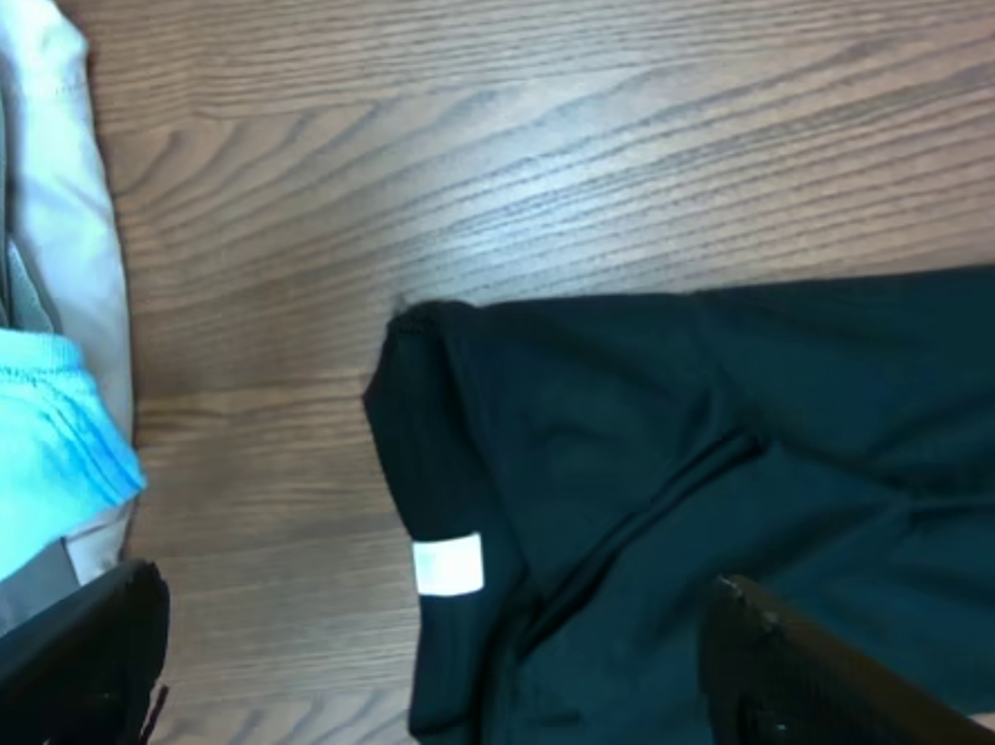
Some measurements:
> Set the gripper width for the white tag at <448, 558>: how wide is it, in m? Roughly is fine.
0.03
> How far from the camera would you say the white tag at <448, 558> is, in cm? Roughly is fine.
34
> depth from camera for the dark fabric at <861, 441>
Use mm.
342
